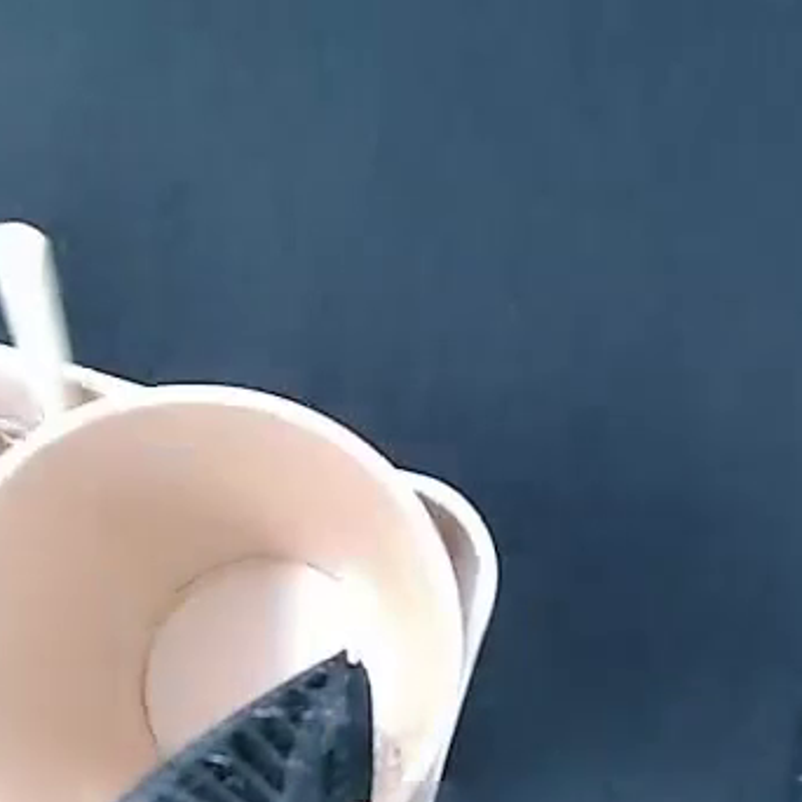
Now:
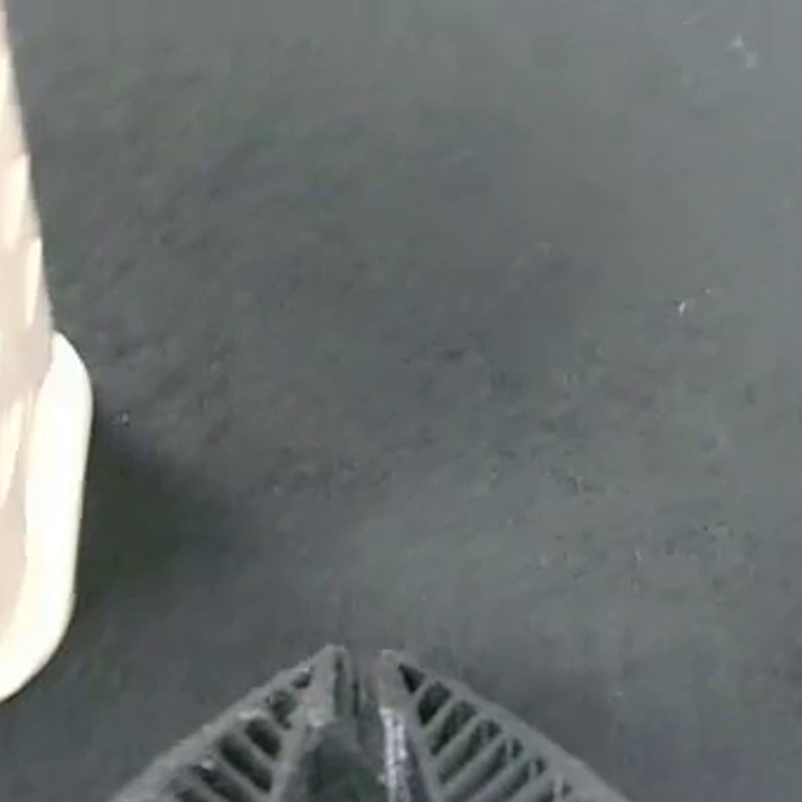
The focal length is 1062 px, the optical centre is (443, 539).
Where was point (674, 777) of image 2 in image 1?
out of view
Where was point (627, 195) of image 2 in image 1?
[735, 574]
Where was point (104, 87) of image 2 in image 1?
[434, 455]
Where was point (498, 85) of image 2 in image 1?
[676, 477]
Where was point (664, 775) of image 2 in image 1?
out of view
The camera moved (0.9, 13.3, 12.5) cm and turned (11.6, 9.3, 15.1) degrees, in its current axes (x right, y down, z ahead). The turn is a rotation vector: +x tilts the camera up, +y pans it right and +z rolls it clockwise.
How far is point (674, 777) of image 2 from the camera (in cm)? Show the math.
Match in image 1: out of view, so can't triangulate
Estimated depth ≈ 16.9 cm
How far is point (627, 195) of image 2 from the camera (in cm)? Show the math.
Match in image 1: (735, 574)
Lens distortion: small
Corrected for the turn = (735, 574) rotated by (-11.6, -9.3, -15.1) degrees = (589, 732)
Disparity in y = 732 − 195 = 537 px
Pixels from centre = 732 − 539 = 193 px
Depth = (focal length × move down − pixels from centre × move ahead) ÷ disparity = (1062 × 13.3 − 193 × 12.5) ÷ 537 = (14124.6 − 2412.5) ÷ 537 = 11712.1 ÷ 537 = 21.8 cm
